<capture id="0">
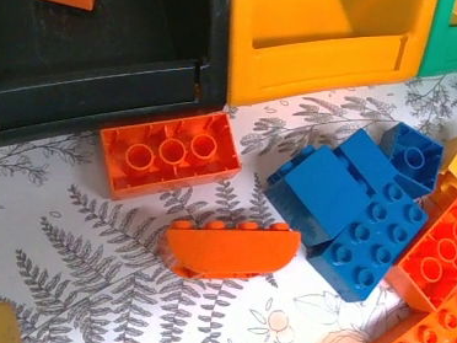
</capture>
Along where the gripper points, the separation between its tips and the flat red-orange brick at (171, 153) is 0.14 m.
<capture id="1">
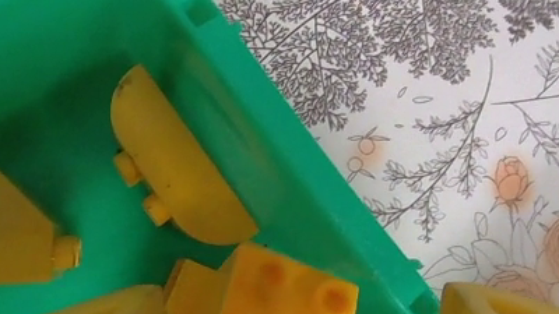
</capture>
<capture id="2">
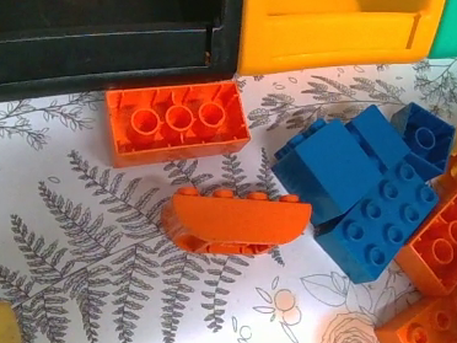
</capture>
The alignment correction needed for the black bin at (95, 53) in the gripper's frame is 0.07 m to the left and 0.02 m up.
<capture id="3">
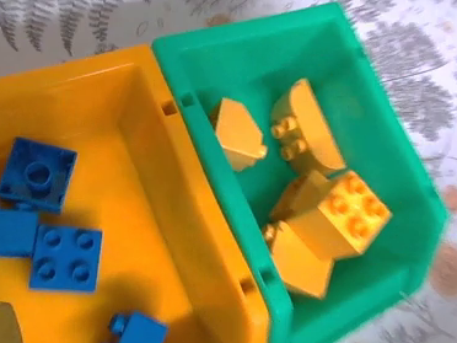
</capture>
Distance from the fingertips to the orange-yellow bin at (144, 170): 0.19 m.
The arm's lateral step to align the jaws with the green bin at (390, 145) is 0.08 m to the right.
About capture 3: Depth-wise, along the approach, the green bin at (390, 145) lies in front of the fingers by 0.18 m.
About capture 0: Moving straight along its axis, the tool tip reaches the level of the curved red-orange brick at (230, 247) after 0.10 m.
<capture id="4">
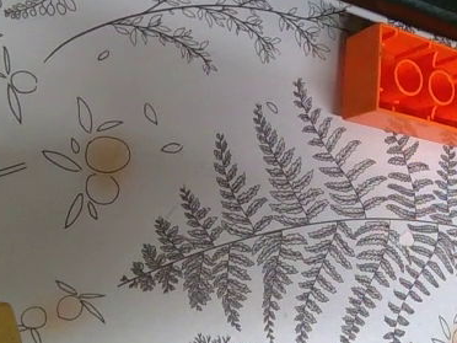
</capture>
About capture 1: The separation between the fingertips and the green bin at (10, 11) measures 0.09 m.
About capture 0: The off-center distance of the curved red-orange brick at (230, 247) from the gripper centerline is 0.01 m to the left.
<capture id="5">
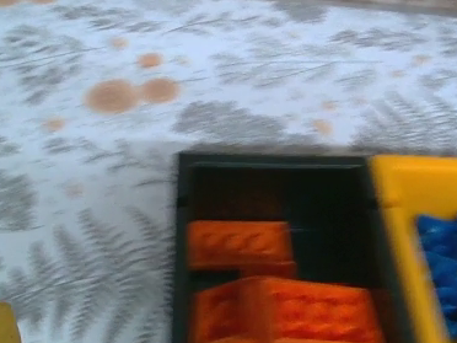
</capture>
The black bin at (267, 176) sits 0.19 m from the gripper's fingertips.
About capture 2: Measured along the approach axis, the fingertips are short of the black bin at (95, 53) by 0.13 m.
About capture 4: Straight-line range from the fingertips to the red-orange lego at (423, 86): 0.11 m.
